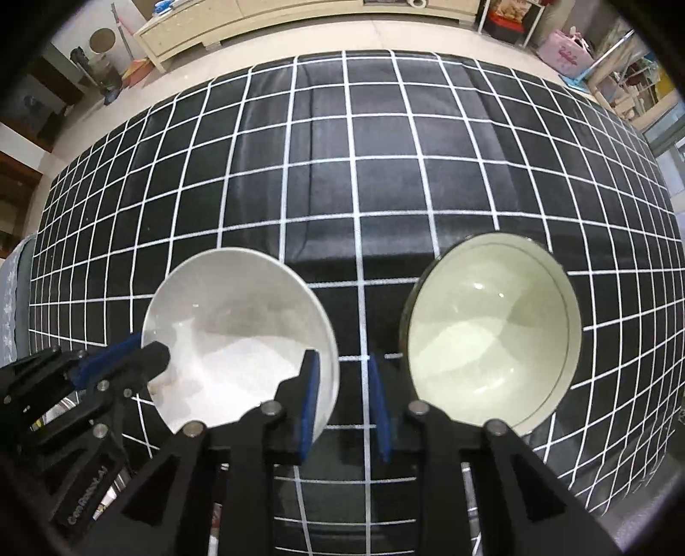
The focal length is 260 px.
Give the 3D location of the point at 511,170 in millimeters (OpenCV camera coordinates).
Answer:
(164, -118, 197)

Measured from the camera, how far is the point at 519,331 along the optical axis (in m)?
0.171

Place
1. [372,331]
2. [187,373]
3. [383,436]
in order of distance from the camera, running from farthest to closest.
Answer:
[372,331]
[187,373]
[383,436]

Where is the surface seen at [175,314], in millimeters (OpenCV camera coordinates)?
(-112, 16, 148)

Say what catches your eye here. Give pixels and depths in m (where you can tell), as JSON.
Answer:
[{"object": "white bowl", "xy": [239, 326], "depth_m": 0.161}, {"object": "pink bag", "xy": [564, 56]}]

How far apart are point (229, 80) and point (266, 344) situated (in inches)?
12.89

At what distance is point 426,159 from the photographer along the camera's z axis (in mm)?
202

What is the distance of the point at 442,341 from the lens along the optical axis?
174 mm

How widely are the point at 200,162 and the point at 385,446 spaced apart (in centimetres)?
28.0

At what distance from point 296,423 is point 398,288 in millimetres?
136

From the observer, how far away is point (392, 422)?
0.072 metres

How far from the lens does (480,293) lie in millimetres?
176

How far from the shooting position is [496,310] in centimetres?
17.5

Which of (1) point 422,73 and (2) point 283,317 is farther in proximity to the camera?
(1) point 422,73

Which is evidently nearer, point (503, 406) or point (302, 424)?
point (302, 424)

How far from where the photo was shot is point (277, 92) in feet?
0.720

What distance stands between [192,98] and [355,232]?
298mm

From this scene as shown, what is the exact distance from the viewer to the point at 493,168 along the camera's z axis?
0.650ft
